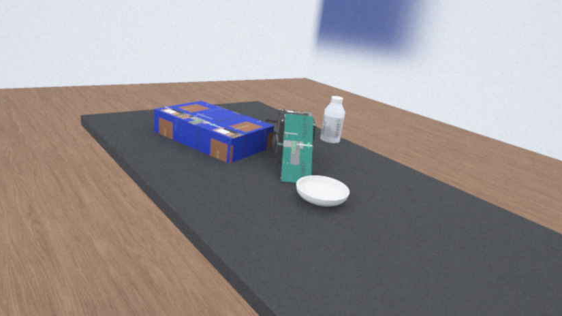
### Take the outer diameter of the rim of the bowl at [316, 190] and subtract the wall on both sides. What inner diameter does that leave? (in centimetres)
10 cm

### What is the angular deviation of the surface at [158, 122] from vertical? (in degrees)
0 deg

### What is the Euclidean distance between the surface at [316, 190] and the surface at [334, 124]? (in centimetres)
32 cm

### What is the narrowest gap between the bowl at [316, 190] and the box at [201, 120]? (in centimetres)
18 cm

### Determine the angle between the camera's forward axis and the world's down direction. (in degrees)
68 deg

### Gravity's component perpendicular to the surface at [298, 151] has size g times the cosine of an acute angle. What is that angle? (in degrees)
46 deg

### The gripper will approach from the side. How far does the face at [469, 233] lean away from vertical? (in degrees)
90 deg

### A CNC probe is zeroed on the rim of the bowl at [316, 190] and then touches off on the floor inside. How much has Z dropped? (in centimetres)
2 cm

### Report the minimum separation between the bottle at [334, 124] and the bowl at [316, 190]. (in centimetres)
29 cm

